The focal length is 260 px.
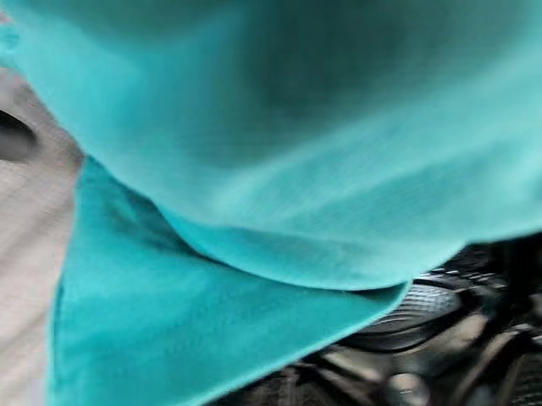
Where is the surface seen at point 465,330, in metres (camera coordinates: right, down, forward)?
(0.081, 0.049, 0.115)

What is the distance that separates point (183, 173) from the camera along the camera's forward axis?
0.073 meters

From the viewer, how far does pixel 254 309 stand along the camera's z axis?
7.3cm

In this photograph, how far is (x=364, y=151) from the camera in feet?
0.163

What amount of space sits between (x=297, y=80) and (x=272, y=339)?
0.203 feet

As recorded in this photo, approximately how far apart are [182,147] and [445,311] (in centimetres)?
12.6

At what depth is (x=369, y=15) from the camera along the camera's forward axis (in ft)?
0.116

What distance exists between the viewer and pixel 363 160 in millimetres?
51

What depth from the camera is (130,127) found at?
2.74 inches

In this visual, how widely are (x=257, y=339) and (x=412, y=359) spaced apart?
0.079 metres

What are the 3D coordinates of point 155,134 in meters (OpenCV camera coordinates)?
(-0.032, -0.022, 0.069)

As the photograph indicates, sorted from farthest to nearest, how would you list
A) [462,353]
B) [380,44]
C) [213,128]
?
[462,353]
[213,128]
[380,44]

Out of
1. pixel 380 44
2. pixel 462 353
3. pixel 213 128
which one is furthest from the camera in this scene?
pixel 462 353

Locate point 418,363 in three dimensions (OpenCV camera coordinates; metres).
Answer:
(0.059, 0.061, 0.111)

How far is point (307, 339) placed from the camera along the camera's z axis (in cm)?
7.0

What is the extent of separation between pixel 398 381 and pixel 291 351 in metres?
0.068

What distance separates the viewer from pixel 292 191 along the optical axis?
6.8 centimetres

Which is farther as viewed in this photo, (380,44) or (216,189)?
(216,189)

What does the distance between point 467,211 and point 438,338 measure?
0.088 meters

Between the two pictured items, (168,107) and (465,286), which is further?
(465,286)

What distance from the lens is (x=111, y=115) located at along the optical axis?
7.0 centimetres

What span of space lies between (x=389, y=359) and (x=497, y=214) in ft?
0.284

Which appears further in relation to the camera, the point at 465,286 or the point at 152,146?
the point at 465,286
